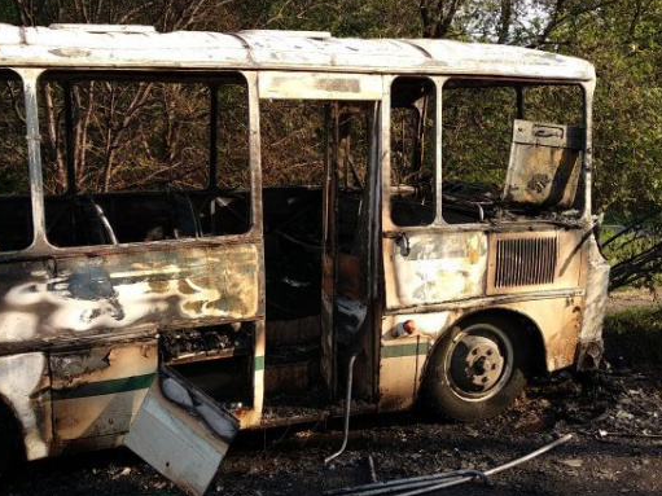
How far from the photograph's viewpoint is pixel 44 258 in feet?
12.5

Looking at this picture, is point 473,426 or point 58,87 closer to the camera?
point 473,426

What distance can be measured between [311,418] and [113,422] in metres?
1.30

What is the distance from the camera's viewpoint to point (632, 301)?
9.73 metres

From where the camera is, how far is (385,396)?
4.91 meters

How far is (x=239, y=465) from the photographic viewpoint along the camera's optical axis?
4.63 metres

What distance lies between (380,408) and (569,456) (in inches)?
50.3

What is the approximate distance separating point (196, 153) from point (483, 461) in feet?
21.3

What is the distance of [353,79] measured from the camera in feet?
14.7

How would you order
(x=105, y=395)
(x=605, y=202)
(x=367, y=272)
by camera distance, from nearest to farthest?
(x=105, y=395) → (x=367, y=272) → (x=605, y=202)

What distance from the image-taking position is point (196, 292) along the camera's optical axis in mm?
4203

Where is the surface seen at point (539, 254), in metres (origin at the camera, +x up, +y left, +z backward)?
(-0.04, -1.51, -5.28)

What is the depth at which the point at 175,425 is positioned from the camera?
381cm

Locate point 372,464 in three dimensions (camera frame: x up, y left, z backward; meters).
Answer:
(-1.36, -0.26, -4.55)

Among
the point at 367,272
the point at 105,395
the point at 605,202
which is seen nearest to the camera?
the point at 105,395

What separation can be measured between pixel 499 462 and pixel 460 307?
1.03 meters

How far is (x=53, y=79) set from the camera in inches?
167

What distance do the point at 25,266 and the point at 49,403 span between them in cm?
80

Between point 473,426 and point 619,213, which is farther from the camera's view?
point 619,213

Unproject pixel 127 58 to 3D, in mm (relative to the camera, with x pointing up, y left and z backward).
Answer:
(1055, 1135, -3858)

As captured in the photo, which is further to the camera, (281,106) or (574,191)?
(281,106)

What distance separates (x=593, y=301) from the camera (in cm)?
559

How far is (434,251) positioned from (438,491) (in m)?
1.52
